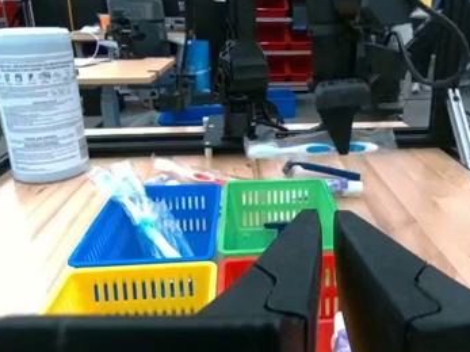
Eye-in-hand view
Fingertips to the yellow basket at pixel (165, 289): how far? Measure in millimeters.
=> 260 mm away.
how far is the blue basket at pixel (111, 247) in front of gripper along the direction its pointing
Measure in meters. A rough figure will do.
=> 0.25 m along the approach axis.
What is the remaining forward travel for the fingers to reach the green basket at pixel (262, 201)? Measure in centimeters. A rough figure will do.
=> That'd be 35 cm.
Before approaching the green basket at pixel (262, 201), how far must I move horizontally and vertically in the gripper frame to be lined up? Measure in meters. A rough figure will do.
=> Move 0.04 m to the left and 0.16 m down.
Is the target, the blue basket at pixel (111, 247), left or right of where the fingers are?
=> Left, I think.
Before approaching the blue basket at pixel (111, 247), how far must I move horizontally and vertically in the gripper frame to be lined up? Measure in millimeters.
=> In the gripper frame, pointing the fingers straight at the blue basket at pixel (111, 247) calls for a shift of 171 mm to the left and 156 mm down.
